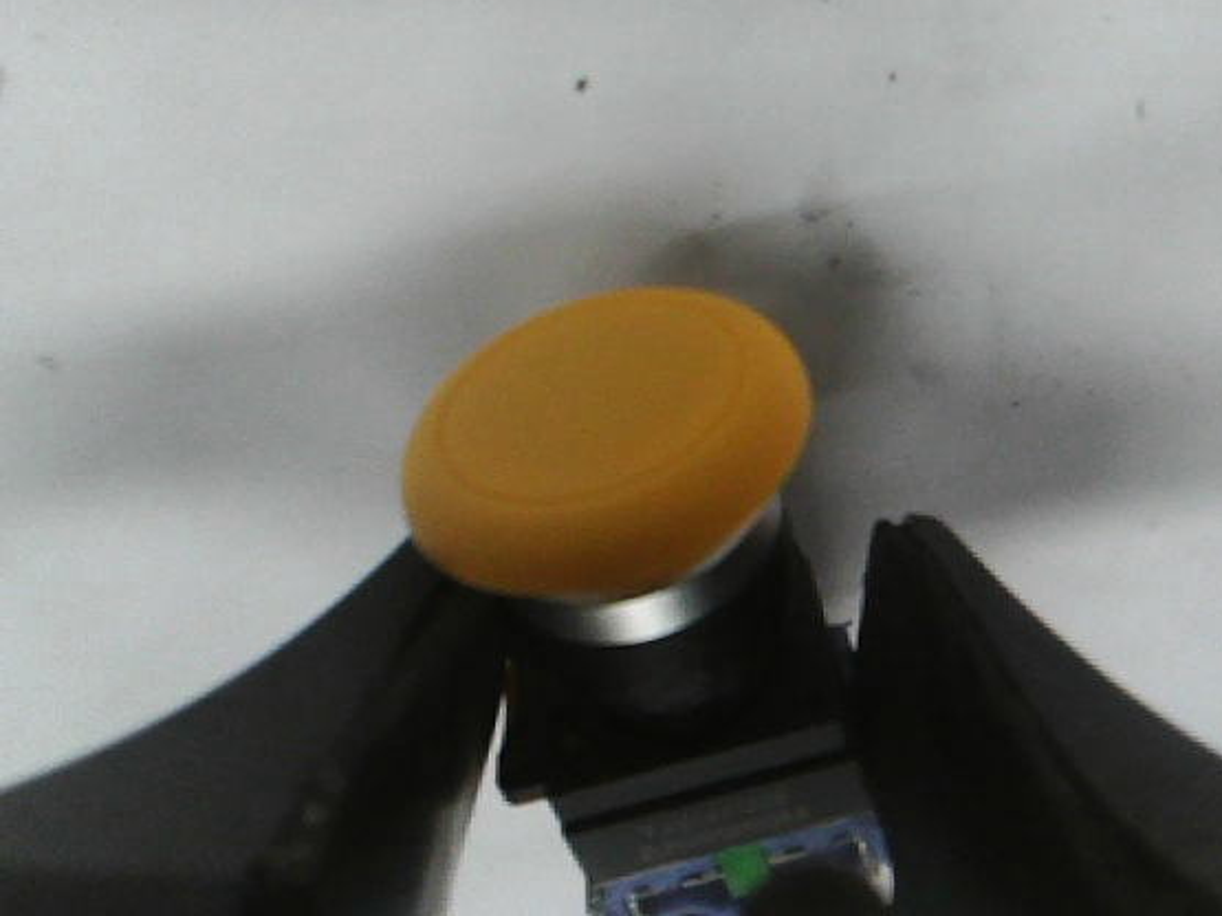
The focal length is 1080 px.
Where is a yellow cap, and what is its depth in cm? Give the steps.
Pixel: (599, 452)
Opposite edges: (405, 497), (809, 396)
Size in pixels = sqrt((809 - 405)^2 + (497 - 396)^2) = 416 px
True size ≈ 3.8 cm
Depth = focal length * true size / size in pixels = 1080 * 3.8 / 416 = 9.9 cm
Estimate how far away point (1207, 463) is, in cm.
14.4
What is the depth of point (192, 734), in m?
0.073
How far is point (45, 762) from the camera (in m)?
0.145
